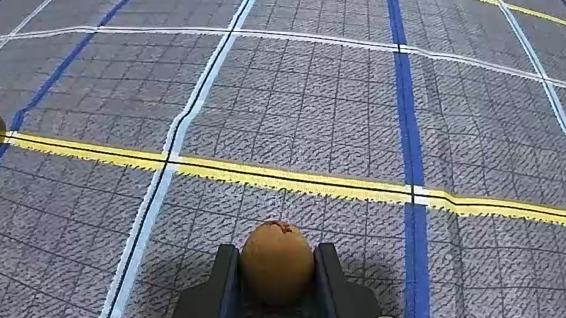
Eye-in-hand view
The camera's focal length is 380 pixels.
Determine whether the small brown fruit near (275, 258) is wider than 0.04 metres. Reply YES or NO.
NO

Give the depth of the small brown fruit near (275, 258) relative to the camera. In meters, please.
0.108 metres

